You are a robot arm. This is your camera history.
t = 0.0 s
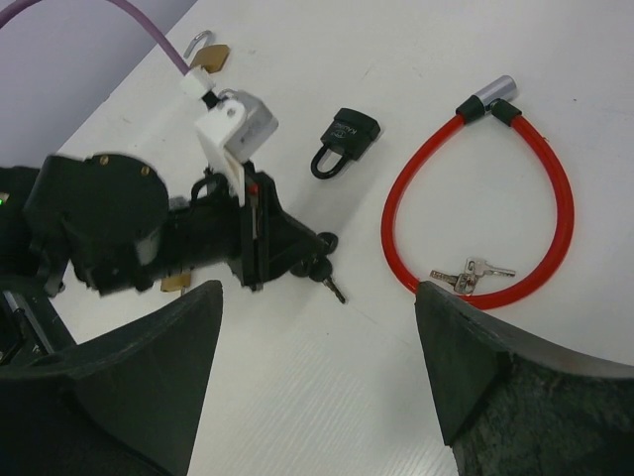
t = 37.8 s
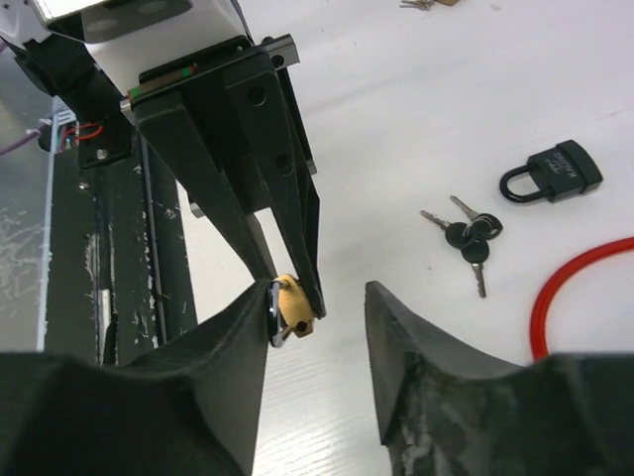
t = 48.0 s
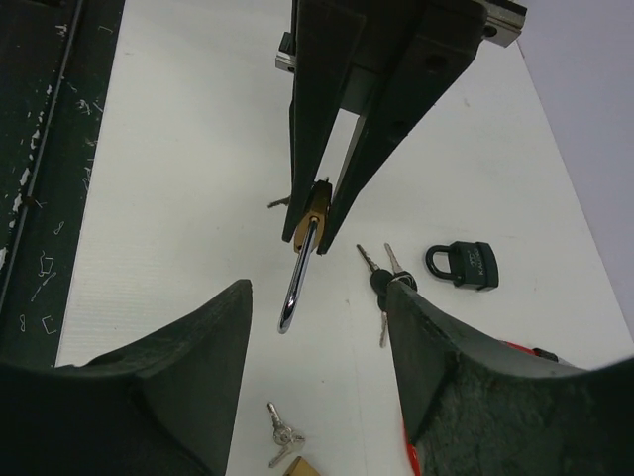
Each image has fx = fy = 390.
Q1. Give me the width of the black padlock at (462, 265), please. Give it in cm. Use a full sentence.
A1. The black padlock at (462, 265) is roughly 5.4 cm across.

